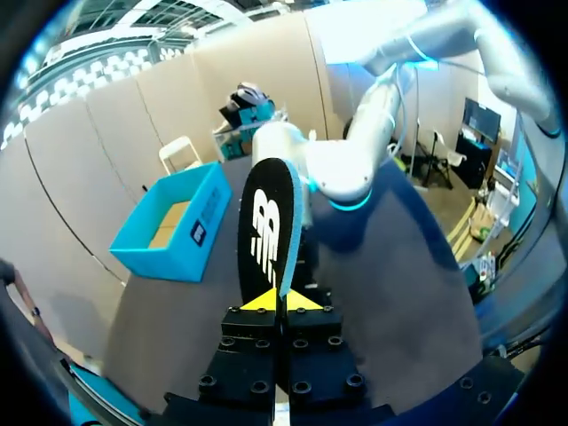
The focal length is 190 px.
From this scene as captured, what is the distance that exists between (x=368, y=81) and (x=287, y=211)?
6.707 feet

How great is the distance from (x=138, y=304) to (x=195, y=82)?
2475 millimetres

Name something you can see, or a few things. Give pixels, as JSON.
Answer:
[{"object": "insole", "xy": [267, 226]}]

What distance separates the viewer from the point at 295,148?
294 millimetres

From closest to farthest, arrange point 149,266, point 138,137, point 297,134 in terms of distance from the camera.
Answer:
point 297,134
point 149,266
point 138,137

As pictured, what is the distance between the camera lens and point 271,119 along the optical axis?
1636mm

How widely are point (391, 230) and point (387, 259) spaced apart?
0.090 meters

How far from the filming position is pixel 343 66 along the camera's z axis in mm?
1340

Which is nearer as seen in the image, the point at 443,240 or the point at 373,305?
the point at 373,305

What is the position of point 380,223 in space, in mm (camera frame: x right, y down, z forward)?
(255, 15, 443)

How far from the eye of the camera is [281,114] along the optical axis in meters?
1.799

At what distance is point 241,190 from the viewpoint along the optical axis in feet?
2.230

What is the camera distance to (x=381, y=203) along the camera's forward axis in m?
0.491

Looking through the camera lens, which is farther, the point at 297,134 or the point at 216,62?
the point at 216,62

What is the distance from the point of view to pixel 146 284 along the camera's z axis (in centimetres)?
43.9

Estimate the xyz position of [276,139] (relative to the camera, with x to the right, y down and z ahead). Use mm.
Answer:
(-10, -128, 291)

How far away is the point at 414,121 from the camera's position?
1.448 meters

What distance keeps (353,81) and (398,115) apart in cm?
59.4
